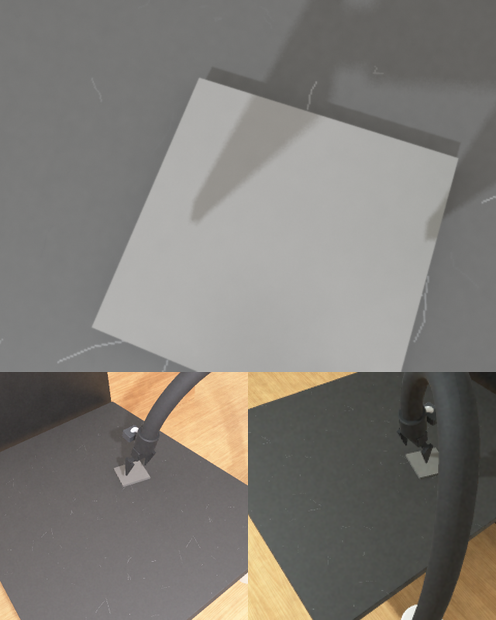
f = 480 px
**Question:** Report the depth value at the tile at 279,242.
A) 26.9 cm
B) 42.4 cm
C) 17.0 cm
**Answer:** C)

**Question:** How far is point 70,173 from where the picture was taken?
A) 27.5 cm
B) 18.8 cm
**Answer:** B)

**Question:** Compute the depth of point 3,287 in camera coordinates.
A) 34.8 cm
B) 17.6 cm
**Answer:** B)

